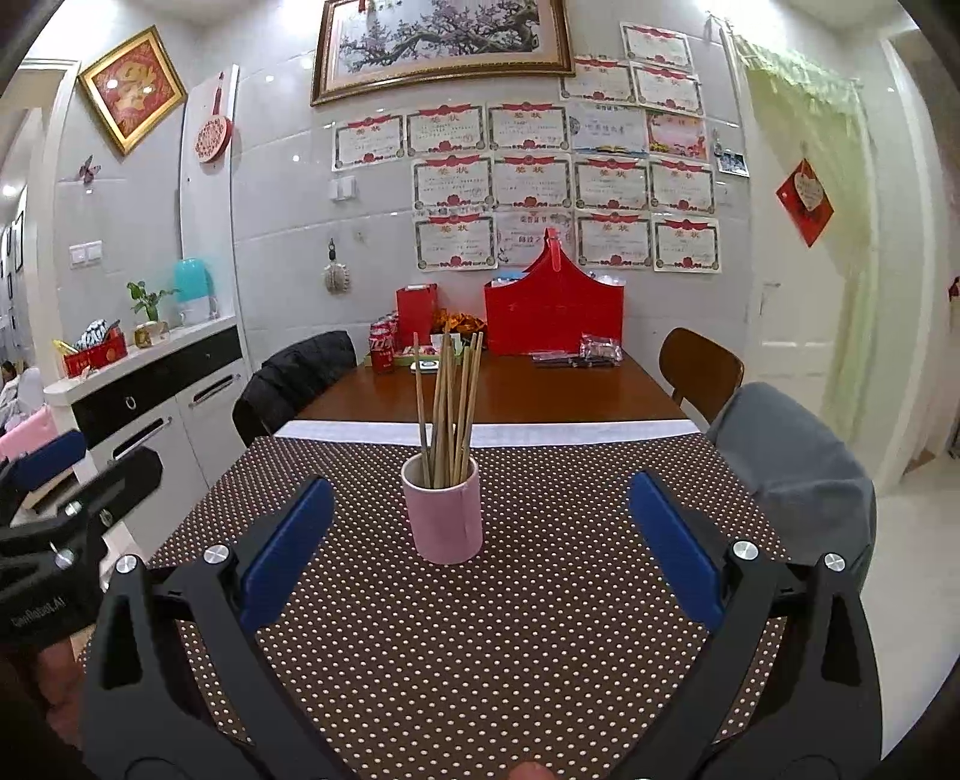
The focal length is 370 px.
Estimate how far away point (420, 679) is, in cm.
23.6
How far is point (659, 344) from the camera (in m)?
1.242
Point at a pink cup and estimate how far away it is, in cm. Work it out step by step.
Location: (444, 518)
Opposite edges: (407, 511), (480, 505)
Size in pixels = √((480 − 407)² + (511 − 505)²) = 73 px
Physical size ≈ 7.6 cm
Distance = focal length × physical size ÷ size in pixels = 370 × 7.6 ÷ 73 = 38.5 cm
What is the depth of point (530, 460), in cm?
57.1
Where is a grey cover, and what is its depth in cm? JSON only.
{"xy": [788, 461], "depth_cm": 43.8}
